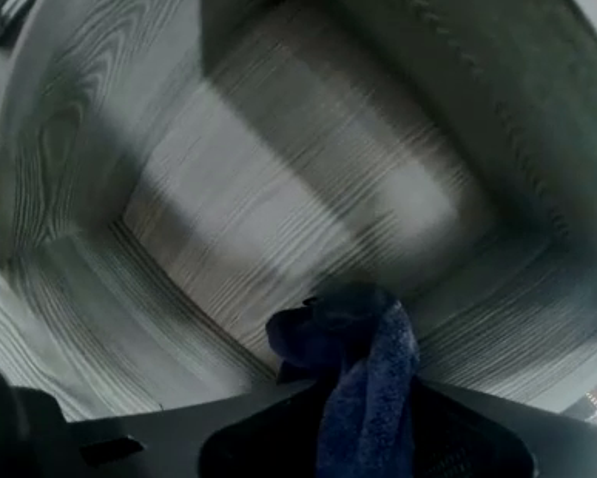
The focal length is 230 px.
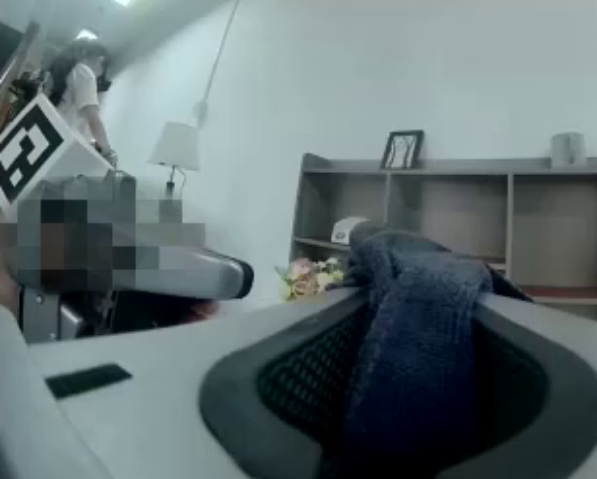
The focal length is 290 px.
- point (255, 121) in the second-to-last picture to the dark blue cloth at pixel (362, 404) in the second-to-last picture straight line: 194 mm.
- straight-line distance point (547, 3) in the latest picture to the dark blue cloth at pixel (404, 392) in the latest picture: 1094 mm.
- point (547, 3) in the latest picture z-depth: 467 mm.
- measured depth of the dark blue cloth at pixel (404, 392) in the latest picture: 98 mm.
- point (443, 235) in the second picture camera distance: 755 mm.
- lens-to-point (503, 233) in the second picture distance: 637 mm.
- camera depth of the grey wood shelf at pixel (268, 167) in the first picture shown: 183 mm.
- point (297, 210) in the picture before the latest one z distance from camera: 184 mm.
